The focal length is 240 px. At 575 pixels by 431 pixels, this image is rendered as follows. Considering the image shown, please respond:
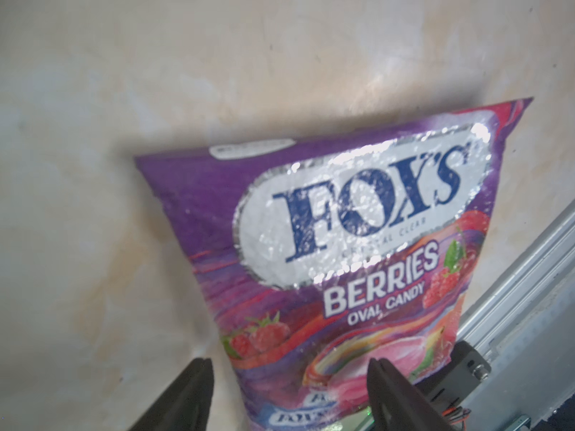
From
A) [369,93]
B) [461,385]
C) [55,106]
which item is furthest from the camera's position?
[461,385]

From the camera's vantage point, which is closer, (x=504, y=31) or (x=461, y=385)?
(x=504, y=31)

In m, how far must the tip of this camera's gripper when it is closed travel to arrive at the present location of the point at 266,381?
0.009

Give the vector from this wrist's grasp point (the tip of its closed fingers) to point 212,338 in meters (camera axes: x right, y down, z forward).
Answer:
(-0.029, -0.008, 0.003)

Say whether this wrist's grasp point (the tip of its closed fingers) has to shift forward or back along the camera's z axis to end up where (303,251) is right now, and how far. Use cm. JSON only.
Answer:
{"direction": "back", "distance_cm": 2.1}

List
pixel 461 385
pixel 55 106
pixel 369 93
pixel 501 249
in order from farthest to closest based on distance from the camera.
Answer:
1. pixel 461 385
2. pixel 501 249
3. pixel 369 93
4. pixel 55 106

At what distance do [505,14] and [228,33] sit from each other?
99 mm

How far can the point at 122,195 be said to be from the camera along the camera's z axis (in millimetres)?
66

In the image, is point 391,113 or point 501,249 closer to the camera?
point 391,113

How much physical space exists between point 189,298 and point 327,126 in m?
0.074

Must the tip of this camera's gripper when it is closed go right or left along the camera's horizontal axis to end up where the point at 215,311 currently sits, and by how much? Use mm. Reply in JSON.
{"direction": "left", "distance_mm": 21}

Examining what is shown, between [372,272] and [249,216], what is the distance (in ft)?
0.155

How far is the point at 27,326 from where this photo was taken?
6.9 centimetres

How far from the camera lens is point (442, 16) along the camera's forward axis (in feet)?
0.269

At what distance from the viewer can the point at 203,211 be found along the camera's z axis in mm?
60

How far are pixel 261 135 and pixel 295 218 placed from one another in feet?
0.088

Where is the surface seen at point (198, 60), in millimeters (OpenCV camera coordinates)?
(-22, -36, 62)

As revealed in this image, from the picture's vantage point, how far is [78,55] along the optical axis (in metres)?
0.054

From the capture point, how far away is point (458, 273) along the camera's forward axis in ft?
0.342

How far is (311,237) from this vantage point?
7.1 cm

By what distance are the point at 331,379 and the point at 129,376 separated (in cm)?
7.9

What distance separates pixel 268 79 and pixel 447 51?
0.066m

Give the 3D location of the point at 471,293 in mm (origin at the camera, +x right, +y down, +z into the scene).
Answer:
(125, 50, 164)

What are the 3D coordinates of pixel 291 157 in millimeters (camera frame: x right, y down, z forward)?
(1, -14, 63)

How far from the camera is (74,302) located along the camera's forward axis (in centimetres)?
7.1

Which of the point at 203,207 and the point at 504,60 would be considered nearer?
the point at 203,207

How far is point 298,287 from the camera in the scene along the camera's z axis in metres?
0.075
